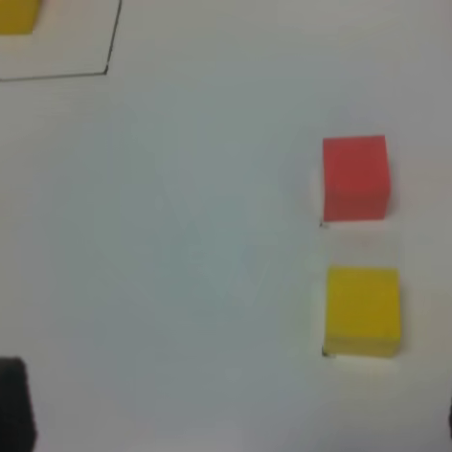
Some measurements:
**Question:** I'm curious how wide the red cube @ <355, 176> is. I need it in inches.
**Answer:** 1.6 inches.

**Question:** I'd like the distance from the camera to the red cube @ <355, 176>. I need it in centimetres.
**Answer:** 36.6 centimetres.

